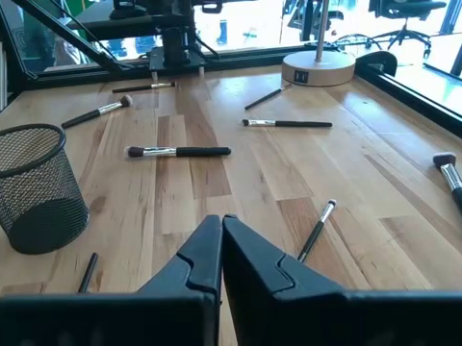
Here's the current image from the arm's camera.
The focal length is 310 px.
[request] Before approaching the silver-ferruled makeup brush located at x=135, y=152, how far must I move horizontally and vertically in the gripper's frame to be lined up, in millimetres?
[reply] left: 96 mm, down: 69 mm
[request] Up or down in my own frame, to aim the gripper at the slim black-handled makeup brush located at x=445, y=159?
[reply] down
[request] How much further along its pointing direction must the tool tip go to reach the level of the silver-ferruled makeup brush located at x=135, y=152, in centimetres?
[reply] ~31.7 cm
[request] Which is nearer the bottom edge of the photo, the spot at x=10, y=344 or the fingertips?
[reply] the spot at x=10, y=344
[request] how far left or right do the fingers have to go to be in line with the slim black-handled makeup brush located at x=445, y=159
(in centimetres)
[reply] right: 27.3 cm
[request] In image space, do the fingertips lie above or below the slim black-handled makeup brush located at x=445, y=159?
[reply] below
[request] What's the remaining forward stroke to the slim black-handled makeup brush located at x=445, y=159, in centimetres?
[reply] ~24.1 cm
